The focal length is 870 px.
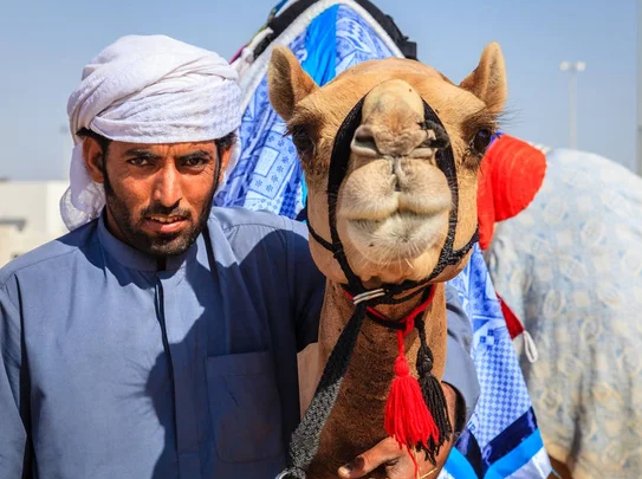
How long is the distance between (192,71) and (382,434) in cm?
121

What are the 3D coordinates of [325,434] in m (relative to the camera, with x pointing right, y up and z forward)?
(0.01, -0.56, 2.48)

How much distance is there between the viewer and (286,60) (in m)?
2.48

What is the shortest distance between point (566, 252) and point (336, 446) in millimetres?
2725

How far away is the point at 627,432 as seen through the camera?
15.1 feet

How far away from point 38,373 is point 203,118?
2.89 feet

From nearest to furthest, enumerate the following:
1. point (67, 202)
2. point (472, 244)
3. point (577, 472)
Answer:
point (472, 244) < point (67, 202) < point (577, 472)

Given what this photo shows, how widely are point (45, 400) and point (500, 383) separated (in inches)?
77.9

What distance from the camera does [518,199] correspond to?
4509mm

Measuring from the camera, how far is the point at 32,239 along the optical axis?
1278 centimetres

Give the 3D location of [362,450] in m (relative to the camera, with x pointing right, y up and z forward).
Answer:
(0.11, -0.58, 2.41)

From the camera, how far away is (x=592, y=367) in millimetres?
4698

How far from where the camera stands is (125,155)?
253cm

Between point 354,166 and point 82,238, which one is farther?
point 82,238

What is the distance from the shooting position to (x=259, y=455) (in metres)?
2.42

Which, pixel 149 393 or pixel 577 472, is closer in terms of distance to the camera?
pixel 149 393

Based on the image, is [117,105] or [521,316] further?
[521,316]

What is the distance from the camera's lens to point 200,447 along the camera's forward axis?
2.35 meters

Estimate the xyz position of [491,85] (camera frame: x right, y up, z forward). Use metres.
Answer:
(0.49, 0.44, 2.49)

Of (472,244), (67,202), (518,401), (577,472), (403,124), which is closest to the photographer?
(403,124)

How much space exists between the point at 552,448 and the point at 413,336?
2.73 m

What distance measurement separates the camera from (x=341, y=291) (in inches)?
92.5

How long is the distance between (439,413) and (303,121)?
84 centimetres
